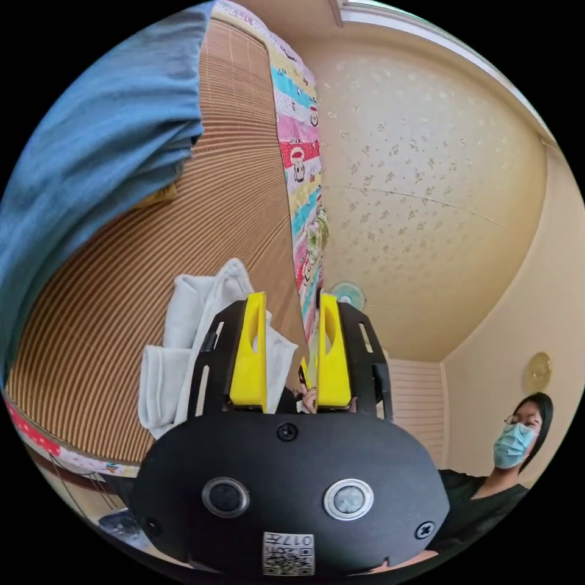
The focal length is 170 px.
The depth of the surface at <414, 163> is 958 mm.
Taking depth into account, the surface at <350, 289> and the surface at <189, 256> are 1816 mm apart.
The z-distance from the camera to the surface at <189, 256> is 346 mm.
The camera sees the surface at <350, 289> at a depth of 1941 mm.
